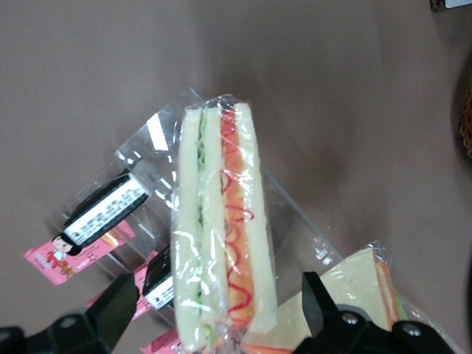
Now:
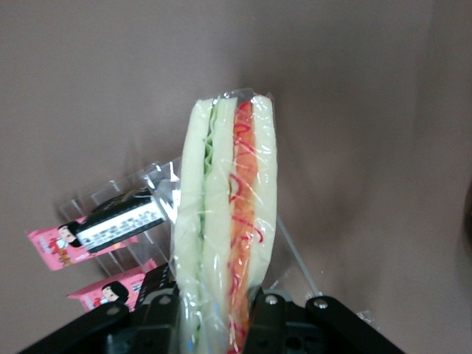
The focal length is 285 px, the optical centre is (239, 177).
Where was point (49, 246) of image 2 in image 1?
[48, 261]
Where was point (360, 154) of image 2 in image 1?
[336, 98]
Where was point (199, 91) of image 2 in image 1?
[161, 73]
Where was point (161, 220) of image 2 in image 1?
[145, 195]
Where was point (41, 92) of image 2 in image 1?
[3, 111]
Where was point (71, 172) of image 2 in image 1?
[54, 186]
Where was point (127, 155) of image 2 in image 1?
[106, 155]
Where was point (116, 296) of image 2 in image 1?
hidden
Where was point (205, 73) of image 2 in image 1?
[162, 53]
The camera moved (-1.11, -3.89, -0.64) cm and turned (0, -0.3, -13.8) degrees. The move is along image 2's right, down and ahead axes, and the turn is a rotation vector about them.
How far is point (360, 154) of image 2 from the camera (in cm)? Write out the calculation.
In image 1: (336, 98)
Lens distortion: small
With the camera's turn undone = (336, 98) rotated by (0, 0.3, 13.8) degrees = (354, 123)
Disparity in y = 123 - 154 = -31 px
Pixels from centre = 123 - 177 = -54 px
Depth = (focal length · move down - pixels from centre · move ahead) / disparity = (285 · (-3.89) - (-54) · (-0.64)) / (-31) = (-1108.65 - 34.56) / (-31) = -1143.21 / (-31) = 36.9 cm
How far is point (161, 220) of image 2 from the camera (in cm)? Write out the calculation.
In image 1: (145, 195)
Lens distortion: small
With the camera's turn undone = (145, 195) rotated by (0, 0.3, 13.8) degrees = (145, 172)
Disparity in y = 172 - 220 = -48 px
Pixels from centre = 172 - 177 = -5 px
Depth = (focal length · move down - pixels from centre · move ahead) / disparity = (285 · (-3.89) - (-5) · (-0.64)) / (-48) = (-1108.65 - 3.2) / (-48) = -1111.85 / (-48) = 23.2 cm
